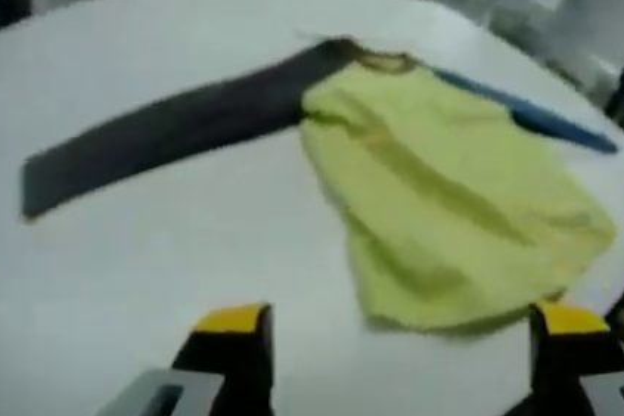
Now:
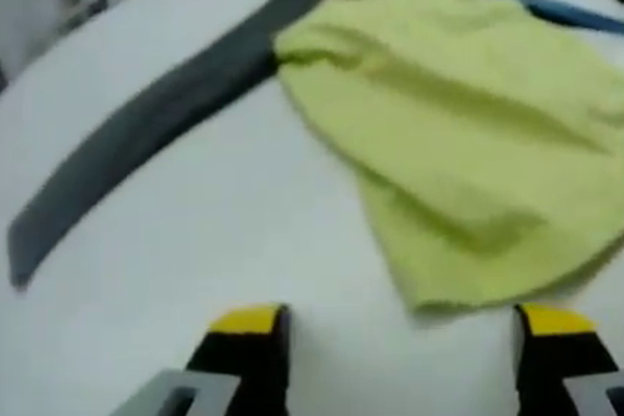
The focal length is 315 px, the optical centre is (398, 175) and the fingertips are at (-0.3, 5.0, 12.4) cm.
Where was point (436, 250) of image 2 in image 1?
[391, 284]
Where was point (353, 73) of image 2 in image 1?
[359, 141]
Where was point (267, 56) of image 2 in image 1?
[294, 108]
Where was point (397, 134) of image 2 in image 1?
[381, 200]
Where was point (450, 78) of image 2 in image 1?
[431, 165]
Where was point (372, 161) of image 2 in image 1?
[359, 214]
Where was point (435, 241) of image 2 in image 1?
[392, 278]
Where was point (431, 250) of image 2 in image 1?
[388, 282]
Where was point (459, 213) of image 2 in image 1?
[412, 263]
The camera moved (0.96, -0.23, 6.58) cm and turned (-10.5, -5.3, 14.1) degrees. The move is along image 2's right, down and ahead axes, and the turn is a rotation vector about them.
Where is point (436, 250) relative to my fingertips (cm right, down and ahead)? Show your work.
Same point in image 1: (391, 284)
Lens distortion: too large to triangulate
Depth ≈ 13.4 cm
Right of the camera = (x − centre x) × depth ÷ focal length = (436 − 398) × 13.4 ÷ 315 = 1.6 cm
Down from the camera = (y − centre y) × depth ÷ focal length = (250 − 175) × 13.4 ÷ 315 = 3.2 cm
Offset = (right, down, depth) − fingertips = (1.6, 3.2, 13.4) − (-0.3, 5.0, 12.4) = (1.9, -1.8, 1.0) cm
If I closed now, would that point be between the fingertips? maybe
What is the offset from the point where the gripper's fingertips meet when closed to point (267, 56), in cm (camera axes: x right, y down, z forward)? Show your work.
Same point in image 1: (294, 108)
Lens distortion: too large to triangulate
Depth ≈ 23.2 cm
Right of the camera ≈ -10.9 cm
Down from the camera ≈ -9.9 cm
Offset = (right, down, depth) − fingertips = (-10.9, -9.9, 23.2) − (-0.3, 5.0, 12.4) = (-10.6, -14.9, 10.8) cm
If I closed now, would that point be between the fingertips? no
